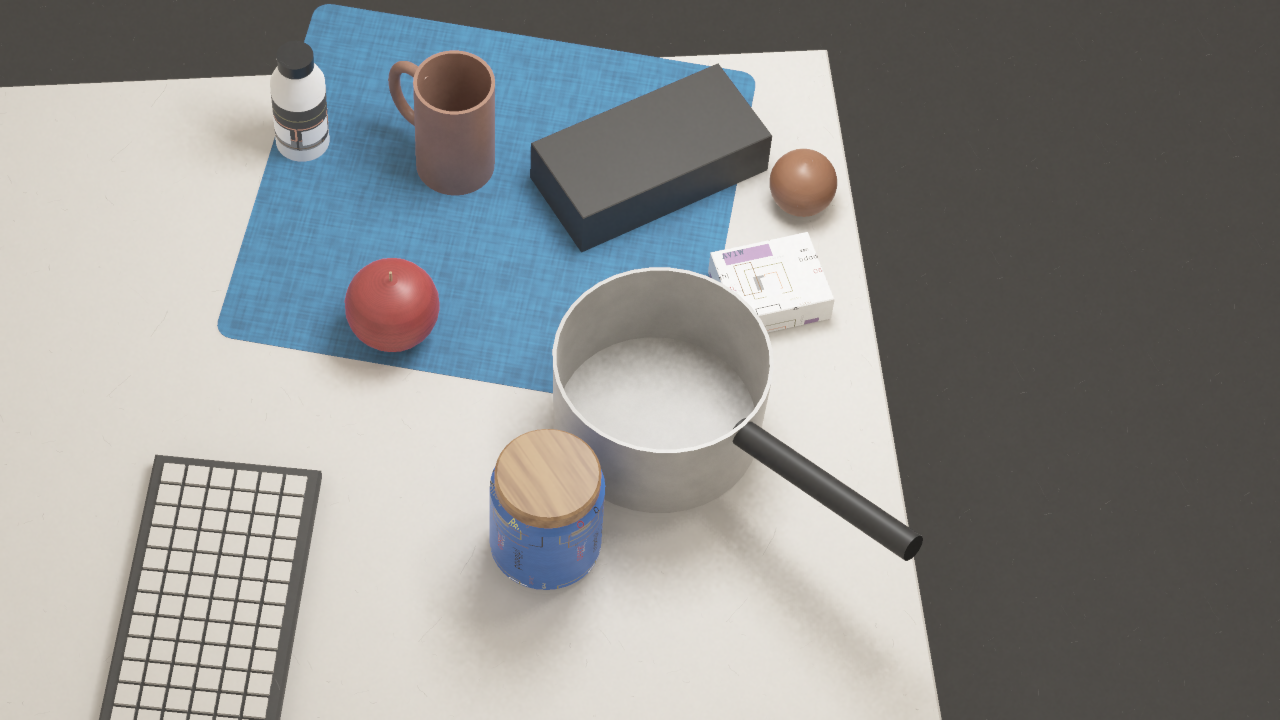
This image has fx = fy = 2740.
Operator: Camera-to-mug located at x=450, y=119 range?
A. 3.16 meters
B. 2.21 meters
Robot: B
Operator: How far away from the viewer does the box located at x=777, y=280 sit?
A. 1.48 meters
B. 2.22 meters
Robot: B
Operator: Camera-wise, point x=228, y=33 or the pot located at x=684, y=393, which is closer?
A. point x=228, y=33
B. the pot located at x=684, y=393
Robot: B
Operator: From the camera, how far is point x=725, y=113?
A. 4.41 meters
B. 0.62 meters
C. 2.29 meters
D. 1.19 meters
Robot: C
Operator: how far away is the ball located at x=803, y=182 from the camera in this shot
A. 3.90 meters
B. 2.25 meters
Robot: B
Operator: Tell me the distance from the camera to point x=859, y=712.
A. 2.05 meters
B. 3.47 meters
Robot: A
